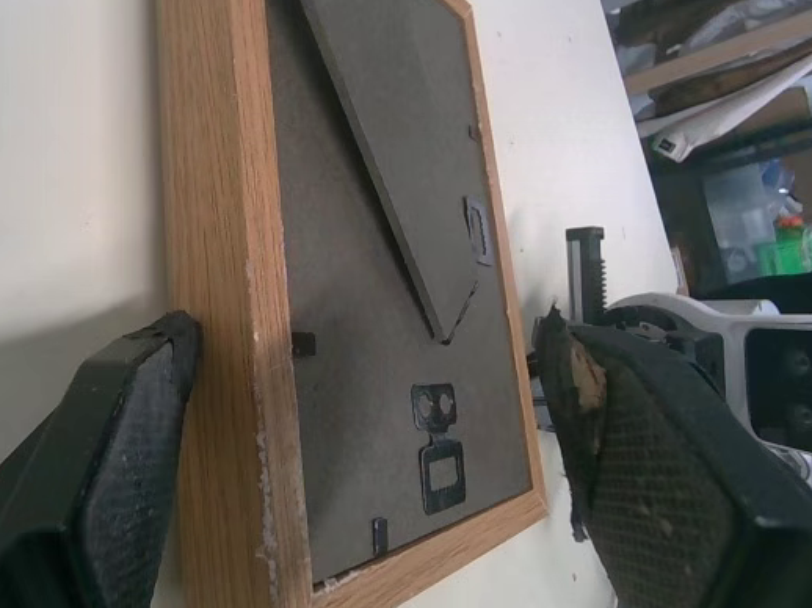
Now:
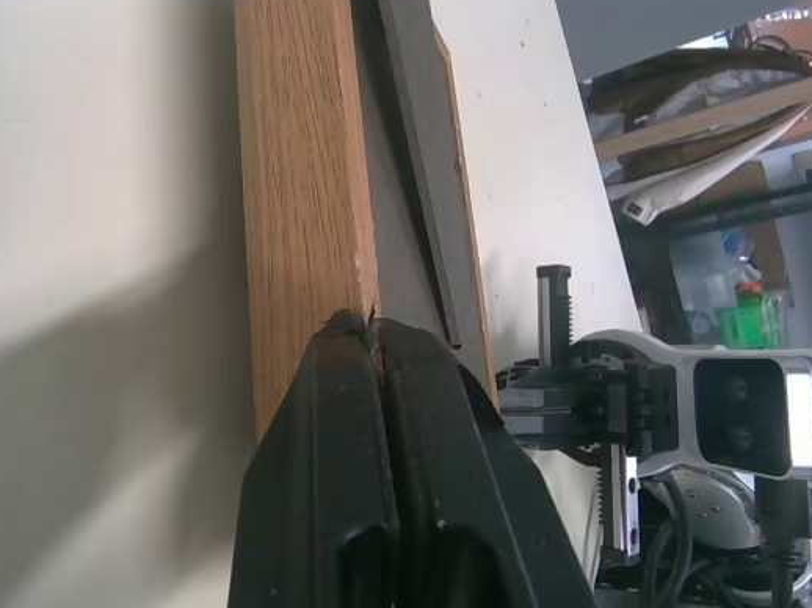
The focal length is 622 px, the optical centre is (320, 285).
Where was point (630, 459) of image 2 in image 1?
hidden
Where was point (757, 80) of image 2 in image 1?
out of view
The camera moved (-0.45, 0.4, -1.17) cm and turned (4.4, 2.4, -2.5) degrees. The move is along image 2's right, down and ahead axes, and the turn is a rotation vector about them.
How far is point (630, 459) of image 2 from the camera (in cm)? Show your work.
Match in image 1: hidden, so can't triangulate
Depth by eye: about 23.9 cm
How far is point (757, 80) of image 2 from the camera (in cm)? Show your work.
Match in image 1: out of view, so can't triangulate
Depth by eye: about 108.0 cm
